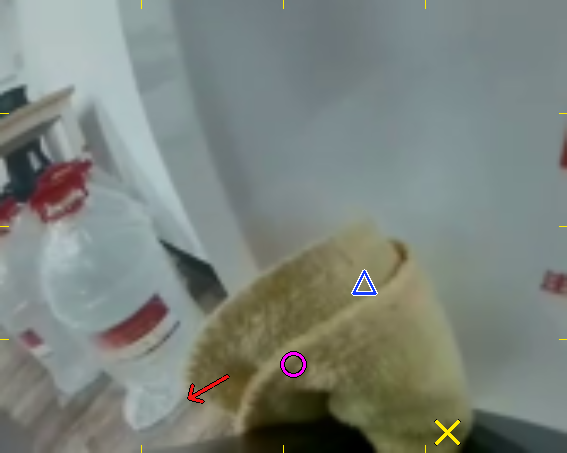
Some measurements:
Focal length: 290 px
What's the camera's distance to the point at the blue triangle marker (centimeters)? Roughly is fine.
roughly 8 cm
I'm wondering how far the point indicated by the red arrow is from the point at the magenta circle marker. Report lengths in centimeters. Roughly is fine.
roughly 72 cm
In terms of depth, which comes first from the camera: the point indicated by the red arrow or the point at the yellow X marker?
the point at the yellow X marker
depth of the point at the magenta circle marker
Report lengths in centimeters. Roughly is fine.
roughly 8 cm
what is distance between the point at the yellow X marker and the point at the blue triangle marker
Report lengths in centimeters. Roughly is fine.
roughly 5 cm
